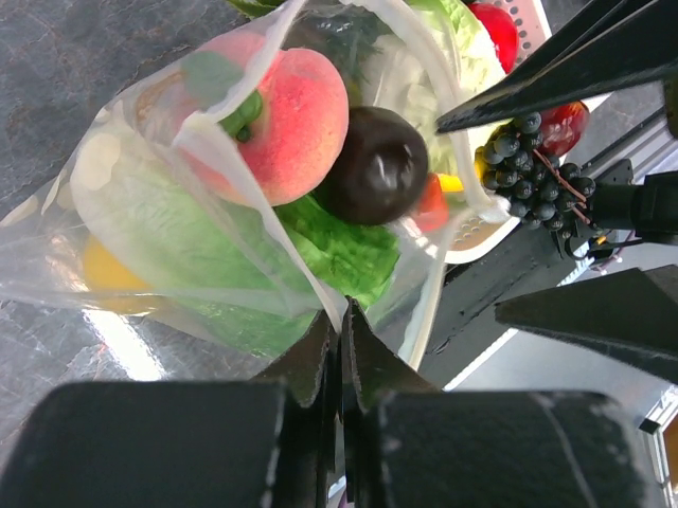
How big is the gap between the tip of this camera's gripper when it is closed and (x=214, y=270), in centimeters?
7.5

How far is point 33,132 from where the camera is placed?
27.9 centimetres

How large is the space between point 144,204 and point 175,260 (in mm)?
28

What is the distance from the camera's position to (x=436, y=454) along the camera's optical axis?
0.031m

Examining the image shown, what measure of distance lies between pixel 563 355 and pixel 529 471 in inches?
26.99

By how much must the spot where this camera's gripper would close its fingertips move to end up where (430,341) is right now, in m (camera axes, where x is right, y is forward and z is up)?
(0.100, 0.330, -0.080)

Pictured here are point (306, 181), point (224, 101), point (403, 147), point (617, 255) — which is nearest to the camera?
point (224, 101)

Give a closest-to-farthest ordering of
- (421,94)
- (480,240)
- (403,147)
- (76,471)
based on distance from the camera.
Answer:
1. (76,471)
2. (403,147)
3. (421,94)
4. (480,240)

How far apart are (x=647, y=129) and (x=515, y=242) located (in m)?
0.347

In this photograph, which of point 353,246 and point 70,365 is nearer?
point 353,246

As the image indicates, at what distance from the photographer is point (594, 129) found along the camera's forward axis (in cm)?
58.8

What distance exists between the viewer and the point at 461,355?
50.7 cm

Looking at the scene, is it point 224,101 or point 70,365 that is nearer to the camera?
point 224,101

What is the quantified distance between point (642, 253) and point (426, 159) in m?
0.666

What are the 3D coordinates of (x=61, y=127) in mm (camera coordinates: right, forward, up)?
(-197, 286, 90)

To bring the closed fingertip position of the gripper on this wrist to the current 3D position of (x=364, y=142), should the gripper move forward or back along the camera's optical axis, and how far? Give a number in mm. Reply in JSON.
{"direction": "forward", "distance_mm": 56}

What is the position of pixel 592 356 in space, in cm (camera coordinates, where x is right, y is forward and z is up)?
(40.0, 66.5, -16.2)

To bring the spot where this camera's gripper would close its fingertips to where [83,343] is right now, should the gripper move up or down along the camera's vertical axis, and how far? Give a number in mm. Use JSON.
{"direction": "down", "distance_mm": 48}

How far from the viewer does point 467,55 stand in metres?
0.261

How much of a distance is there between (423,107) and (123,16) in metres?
0.226

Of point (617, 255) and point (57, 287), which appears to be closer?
point (57, 287)

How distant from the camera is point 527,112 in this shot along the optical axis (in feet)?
0.435

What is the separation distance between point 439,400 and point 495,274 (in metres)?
0.521

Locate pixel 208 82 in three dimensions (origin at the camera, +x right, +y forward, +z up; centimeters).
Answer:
(-5.0, 14.9, 6.3)

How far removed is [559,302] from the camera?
0.181 meters

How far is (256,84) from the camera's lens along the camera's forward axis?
0.141 metres

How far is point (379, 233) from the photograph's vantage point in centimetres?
23.2
